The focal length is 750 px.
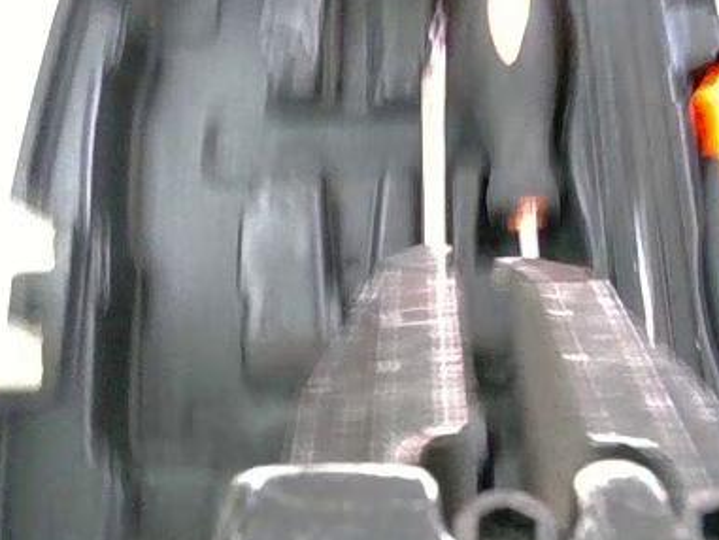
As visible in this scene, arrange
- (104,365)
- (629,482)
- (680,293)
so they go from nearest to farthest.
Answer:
(629,482), (680,293), (104,365)

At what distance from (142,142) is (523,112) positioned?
9.3 centimetres

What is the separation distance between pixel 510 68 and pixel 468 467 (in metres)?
0.114

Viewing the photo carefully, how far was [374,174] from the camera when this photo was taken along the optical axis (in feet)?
0.579

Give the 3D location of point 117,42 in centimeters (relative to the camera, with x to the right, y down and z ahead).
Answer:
(-6.0, -5.7, 19.0)

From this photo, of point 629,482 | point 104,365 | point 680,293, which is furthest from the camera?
point 104,365

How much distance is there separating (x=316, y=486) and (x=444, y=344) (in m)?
0.020

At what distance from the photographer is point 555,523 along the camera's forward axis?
67 mm

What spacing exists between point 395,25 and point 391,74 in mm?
13

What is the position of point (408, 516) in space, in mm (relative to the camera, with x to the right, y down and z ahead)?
(4, 21, 63)

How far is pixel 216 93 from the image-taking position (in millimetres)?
189

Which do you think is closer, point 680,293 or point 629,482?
point 629,482

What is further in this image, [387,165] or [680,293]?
[387,165]

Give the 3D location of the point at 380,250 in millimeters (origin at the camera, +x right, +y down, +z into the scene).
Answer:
(5, -5, 176)

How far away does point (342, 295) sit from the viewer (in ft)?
0.573

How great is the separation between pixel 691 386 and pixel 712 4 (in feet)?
0.411

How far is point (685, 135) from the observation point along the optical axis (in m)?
0.149

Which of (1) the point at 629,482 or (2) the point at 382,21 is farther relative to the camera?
(2) the point at 382,21

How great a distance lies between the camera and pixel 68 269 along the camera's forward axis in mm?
168

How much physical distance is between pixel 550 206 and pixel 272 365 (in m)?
0.072

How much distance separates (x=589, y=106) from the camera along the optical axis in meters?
0.155

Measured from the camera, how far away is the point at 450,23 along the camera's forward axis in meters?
0.176

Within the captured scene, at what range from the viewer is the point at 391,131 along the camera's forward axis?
17.8 cm
